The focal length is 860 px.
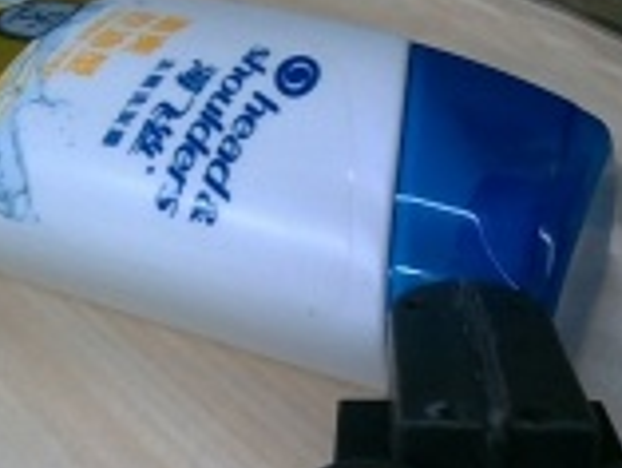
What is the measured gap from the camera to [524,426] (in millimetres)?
71

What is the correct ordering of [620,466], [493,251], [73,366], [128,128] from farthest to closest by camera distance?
[73,366], [128,128], [493,251], [620,466]

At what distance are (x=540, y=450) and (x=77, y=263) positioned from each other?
89 millimetres

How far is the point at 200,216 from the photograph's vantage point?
0.128 metres

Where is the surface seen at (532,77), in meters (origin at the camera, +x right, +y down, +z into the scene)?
(0.042, -0.029, 0.160)

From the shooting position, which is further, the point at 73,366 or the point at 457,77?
the point at 73,366

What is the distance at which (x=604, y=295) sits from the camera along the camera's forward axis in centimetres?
13.4

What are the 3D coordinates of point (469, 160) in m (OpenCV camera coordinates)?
(0.019, -0.008, 0.100)

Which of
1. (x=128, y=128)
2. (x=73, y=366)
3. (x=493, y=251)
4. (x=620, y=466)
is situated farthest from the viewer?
(x=73, y=366)

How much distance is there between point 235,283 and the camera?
12.8 centimetres

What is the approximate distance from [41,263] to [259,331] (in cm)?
3.9

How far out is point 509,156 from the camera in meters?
0.096

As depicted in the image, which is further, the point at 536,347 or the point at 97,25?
the point at 97,25

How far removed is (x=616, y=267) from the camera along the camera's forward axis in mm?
136

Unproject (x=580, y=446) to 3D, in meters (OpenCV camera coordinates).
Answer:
(0.023, 0.018, 0.071)

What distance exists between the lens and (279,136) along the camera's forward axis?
0.126 metres

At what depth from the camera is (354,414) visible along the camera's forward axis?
3.52 inches

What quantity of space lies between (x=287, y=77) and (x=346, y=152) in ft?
0.054

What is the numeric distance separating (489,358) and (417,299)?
15 mm

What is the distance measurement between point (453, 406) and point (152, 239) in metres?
0.068

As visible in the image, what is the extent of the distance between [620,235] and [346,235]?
0.162ft

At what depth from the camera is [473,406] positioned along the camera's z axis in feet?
0.246

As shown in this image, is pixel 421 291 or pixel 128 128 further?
pixel 128 128
